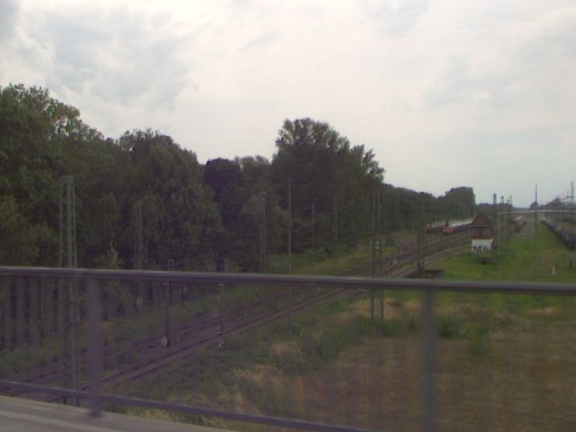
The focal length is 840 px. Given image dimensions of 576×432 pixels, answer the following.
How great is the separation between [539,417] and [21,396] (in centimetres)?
2705

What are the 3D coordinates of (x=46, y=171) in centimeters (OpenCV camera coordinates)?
(-2290, -402, 7785)

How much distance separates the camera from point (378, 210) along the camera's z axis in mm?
69807

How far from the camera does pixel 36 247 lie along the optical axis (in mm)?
61920

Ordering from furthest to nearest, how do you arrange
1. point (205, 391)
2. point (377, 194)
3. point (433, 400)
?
point (377, 194), point (433, 400), point (205, 391)

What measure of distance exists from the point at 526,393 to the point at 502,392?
1216 millimetres

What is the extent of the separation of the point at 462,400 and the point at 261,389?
34.5 ft

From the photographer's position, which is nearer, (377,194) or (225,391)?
(225,391)

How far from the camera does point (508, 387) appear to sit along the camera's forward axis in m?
48.8

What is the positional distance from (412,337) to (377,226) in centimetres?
6557

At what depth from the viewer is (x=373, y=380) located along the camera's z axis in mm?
50597

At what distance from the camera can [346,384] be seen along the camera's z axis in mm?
48983

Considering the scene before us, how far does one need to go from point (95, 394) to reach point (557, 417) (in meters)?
22.8

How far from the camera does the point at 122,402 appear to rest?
42.9 m

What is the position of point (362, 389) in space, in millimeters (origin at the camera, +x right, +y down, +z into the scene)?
(3998, 9279, 47221)

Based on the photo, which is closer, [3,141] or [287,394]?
[287,394]

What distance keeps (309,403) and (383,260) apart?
30.4 m

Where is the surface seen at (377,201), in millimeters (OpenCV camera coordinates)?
(7085, -1048, 69872)

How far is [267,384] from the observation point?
4538 cm

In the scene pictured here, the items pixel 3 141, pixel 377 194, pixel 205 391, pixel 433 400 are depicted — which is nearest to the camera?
pixel 205 391

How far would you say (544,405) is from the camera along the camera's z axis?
44049mm

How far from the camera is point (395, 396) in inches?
1800

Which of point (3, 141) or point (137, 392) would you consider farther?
point (3, 141)
